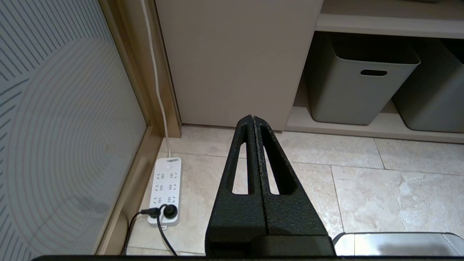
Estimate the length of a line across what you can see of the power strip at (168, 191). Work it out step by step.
Real size ≈ 9.1 cm
Edges: (151, 191), (180, 192)
Apparent size = √((180 − 151)² + (192 − 191)²) = 29 px
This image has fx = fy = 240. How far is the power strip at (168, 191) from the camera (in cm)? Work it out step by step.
Distance from the camera = focal length × real size ÷ apparent size = 240 × 9.1 ÷ 29 = 75.3 cm
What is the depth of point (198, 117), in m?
0.888
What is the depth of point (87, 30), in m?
0.473
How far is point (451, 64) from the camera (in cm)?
71.4
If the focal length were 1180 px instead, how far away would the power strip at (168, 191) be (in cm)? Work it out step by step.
Distance from the camera = focal length × real size ÷ apparent size = 1180 × 9.1 ÷ 29 = 370.3 cm
